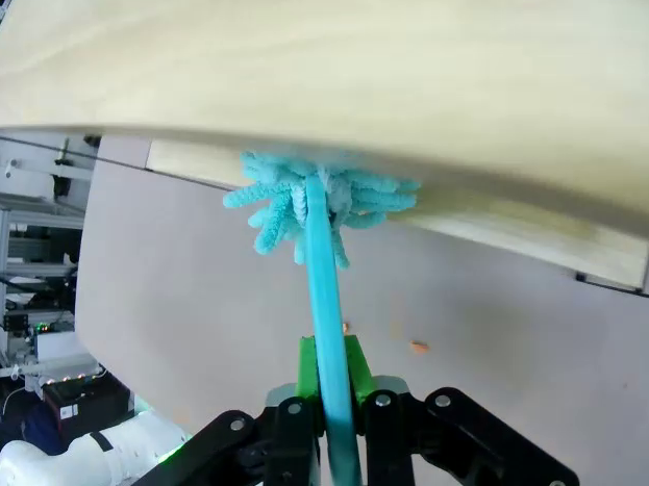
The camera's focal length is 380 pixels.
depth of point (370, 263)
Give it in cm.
40.0 cm
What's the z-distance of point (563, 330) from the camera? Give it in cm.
30.8 cm
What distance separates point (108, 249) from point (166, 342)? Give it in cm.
22.3 cm
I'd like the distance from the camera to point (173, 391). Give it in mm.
529 mm
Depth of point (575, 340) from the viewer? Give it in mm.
302 mm
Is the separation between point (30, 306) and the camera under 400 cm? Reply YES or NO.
YES
